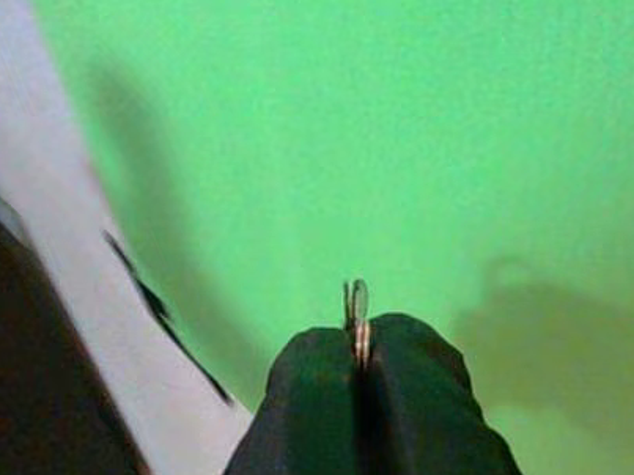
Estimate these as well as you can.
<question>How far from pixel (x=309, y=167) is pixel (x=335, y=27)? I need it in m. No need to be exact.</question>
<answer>The distance is about 0.04 meters.</answer>
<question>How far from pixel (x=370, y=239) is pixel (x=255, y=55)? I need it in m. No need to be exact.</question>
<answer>The distance is about 0.05 meters.</answer>
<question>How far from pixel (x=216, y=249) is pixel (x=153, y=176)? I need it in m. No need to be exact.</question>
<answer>The distance is about 0.04 meters.</answer>
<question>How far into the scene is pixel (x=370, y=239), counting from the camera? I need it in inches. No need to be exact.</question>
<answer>Approximately 6 inches.</answer>
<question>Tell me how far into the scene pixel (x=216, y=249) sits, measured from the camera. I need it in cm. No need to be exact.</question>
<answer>About 23 centimeters.</answer>
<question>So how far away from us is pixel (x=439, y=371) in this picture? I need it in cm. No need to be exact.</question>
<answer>Estimated at 8 centimeters.</answer>
